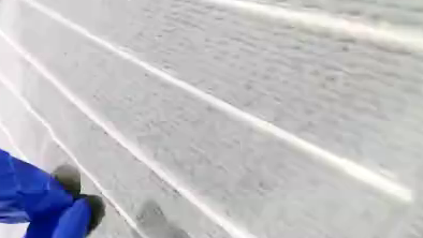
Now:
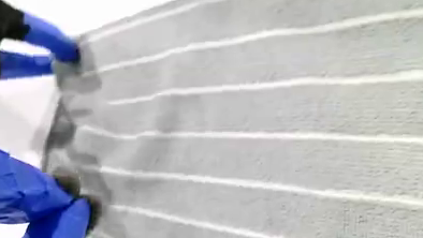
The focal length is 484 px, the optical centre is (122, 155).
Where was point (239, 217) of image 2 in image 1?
out of view
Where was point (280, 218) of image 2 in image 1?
out of view
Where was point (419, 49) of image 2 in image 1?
out of view
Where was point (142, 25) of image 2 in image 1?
out of view
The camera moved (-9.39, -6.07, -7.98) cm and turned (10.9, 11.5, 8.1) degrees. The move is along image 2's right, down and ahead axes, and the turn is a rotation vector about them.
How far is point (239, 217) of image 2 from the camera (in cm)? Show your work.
Match in image 1: out of view, so can't triangulate
Depth ≈ 25.6 cm
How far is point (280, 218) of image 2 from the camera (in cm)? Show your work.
Match in image 1: out of view, so can't triangulate
Depth ≈ 23.9 cm
